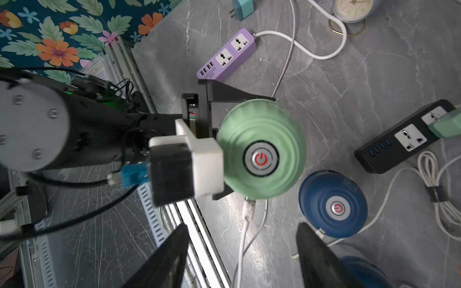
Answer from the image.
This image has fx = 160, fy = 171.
the white bracket forward distance from tips along the gripper's axis (mm):
27
claw tip to the blue plug distance (mm):
75
the white bracket left or right of hand:
left
